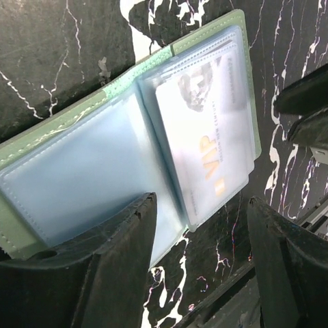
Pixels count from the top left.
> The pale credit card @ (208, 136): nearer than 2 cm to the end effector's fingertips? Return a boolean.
False
